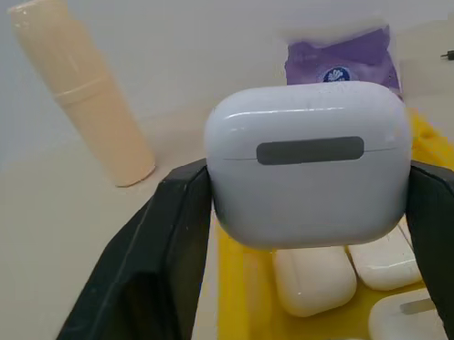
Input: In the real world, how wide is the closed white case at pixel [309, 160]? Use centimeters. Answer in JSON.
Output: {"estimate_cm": 4.9}
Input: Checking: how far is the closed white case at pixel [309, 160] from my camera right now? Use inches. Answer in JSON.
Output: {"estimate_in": 3.4}
